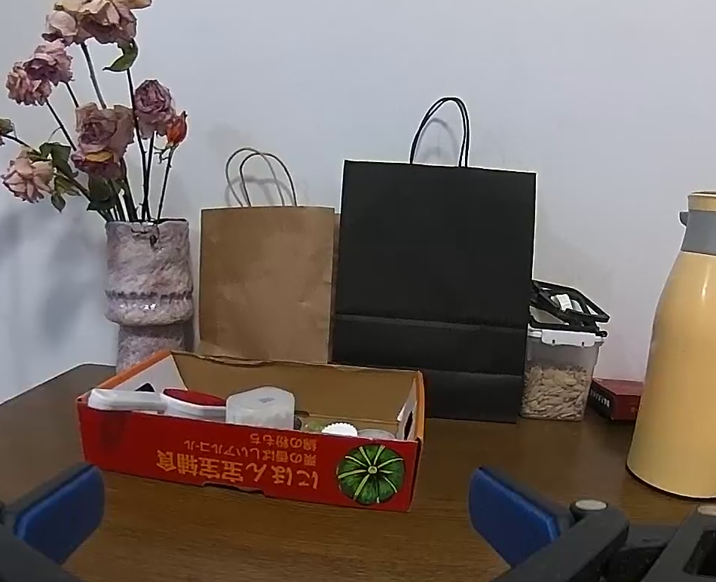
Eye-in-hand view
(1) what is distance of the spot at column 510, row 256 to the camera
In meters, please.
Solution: Maybe 0.70 meters.
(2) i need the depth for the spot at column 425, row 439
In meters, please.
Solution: The camera is 0.65 meters from the spot at column 425, row 439.
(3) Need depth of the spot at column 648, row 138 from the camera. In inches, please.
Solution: It's roughly 30 inches from the lens.
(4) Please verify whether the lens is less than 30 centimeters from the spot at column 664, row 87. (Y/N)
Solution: N
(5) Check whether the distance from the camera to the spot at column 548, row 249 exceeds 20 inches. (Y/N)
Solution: Y
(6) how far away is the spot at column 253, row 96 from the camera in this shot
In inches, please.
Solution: I'd say 32 inches.
